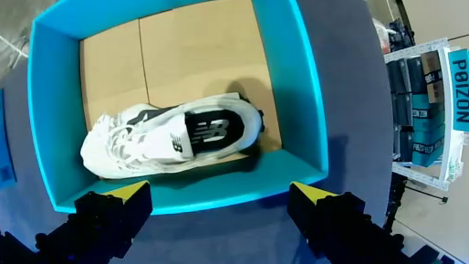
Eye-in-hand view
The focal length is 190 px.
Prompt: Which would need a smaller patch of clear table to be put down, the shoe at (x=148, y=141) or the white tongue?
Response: the white tongue

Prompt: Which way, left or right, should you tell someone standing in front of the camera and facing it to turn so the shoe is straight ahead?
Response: right

